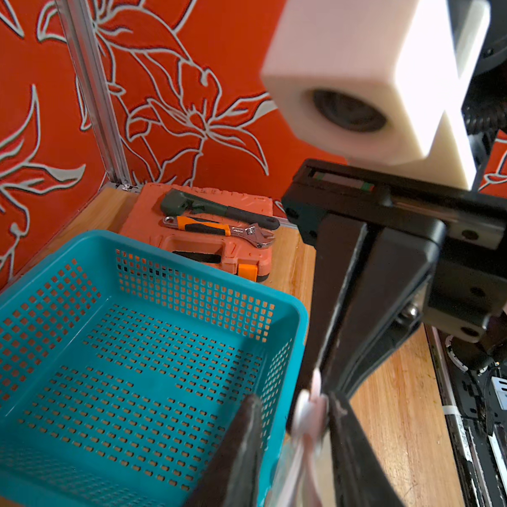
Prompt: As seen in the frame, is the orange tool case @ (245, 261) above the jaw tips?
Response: Yes.

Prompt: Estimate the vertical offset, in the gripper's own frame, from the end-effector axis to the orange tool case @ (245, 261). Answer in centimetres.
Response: Shift 16.8 centimetres down.

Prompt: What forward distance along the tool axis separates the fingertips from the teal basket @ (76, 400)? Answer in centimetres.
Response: Around 17.9 centimetres forward.

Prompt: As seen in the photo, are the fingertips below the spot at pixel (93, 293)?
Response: Yes.

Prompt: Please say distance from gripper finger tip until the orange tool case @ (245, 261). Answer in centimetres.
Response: It's 42.8 centimetres.

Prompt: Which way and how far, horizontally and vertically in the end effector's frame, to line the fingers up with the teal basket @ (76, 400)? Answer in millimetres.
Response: You'd move 280 millimetres to the left and 244 millimetres down.

